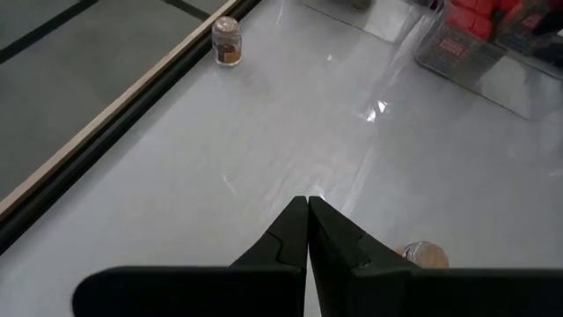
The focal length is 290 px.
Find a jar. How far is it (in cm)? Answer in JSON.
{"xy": [225, 30], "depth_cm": 37.6}
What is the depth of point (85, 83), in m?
1.368
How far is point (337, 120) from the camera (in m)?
0.405
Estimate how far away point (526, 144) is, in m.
0.435
